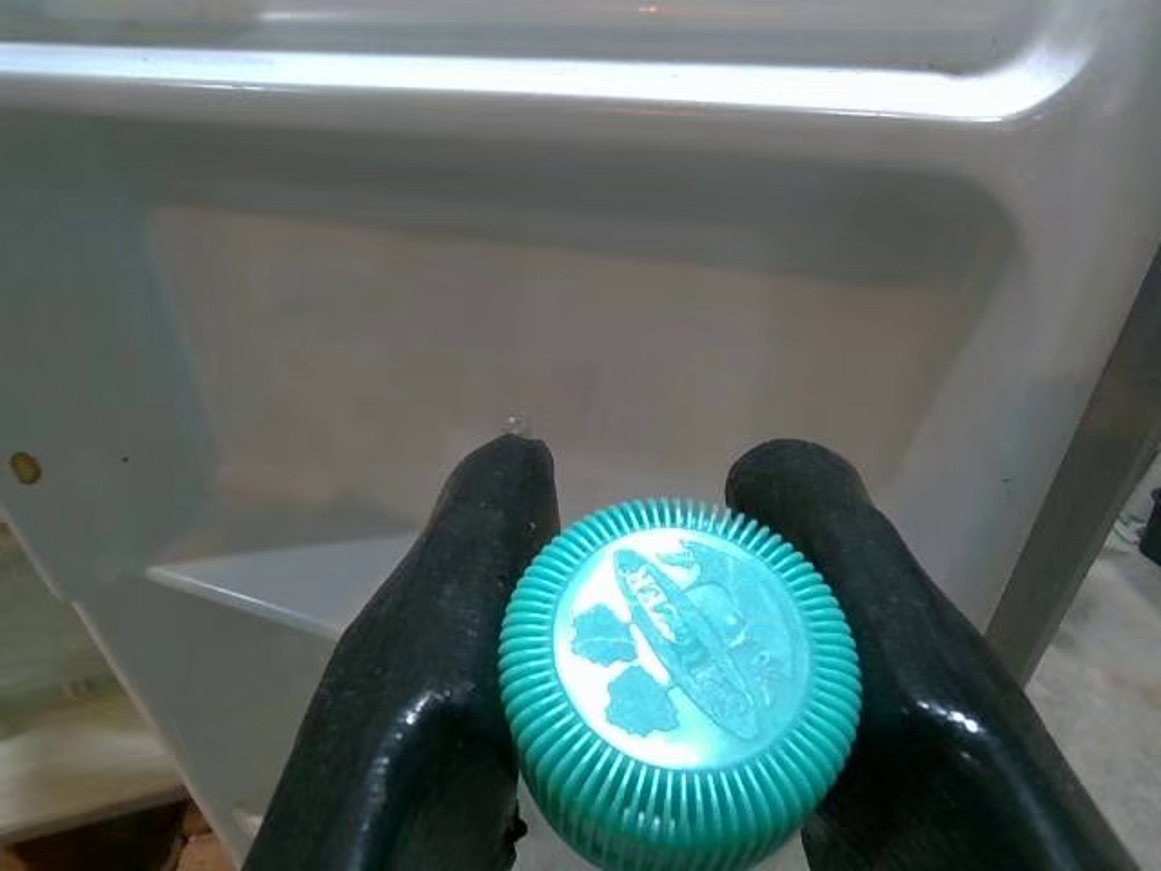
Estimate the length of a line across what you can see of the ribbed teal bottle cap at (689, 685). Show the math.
Actual size: about 3.0 cm
Endpoints: (501, 685), (858, 685)
Apparent size = 858 - 501 = 357 px
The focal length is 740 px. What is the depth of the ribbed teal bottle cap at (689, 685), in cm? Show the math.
Depth = focal length * actual size / apparent size = 740 * 3.0 / 357 = 6.2 cm
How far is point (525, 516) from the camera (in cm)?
8.0
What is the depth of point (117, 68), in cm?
18.6
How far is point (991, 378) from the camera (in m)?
0.163
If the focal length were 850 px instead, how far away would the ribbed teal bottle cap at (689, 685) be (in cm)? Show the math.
Depth = focal length * actual size / apparent size = 850 * 3.0 / 357 = 7.1 cm
